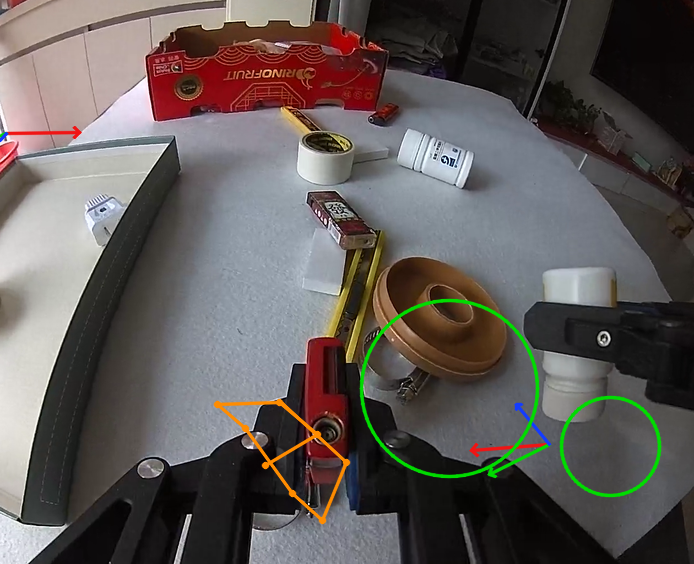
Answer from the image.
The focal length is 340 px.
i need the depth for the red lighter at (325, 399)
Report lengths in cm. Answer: 8 centimeters
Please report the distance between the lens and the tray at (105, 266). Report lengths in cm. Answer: 15 centimeters
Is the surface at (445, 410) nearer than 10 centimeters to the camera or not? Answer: no
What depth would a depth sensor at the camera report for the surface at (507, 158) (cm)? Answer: 40 centimeters
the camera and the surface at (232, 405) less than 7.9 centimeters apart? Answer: no
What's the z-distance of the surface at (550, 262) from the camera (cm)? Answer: 27 centimeters
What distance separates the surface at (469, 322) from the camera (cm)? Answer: 18 centimeters
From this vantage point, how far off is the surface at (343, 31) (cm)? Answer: 46 centimeters
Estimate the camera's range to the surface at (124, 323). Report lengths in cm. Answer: 17 centimeters
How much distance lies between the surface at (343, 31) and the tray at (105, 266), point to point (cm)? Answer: 53 centimeters
